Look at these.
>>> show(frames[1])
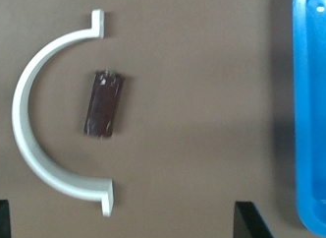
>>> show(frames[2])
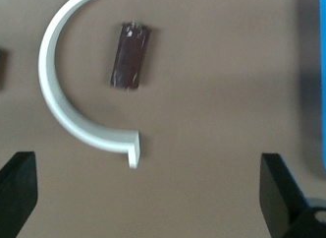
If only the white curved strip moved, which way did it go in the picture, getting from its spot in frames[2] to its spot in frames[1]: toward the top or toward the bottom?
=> toward the bottom
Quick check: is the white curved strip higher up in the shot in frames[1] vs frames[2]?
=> no
